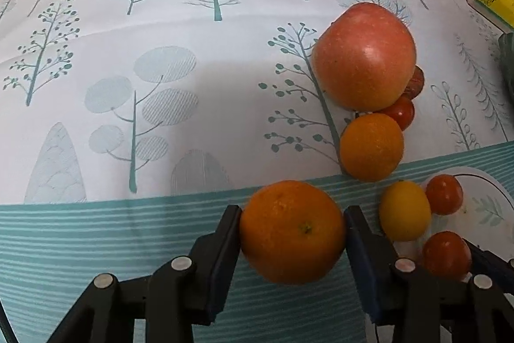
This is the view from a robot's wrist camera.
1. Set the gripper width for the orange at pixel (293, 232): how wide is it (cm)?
Around 4.2 cm across.
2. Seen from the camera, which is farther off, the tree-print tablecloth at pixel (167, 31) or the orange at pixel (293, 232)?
The tree-print tablecloth lies farther out.
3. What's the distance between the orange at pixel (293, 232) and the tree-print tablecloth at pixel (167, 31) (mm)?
My estimate is 173 mm.
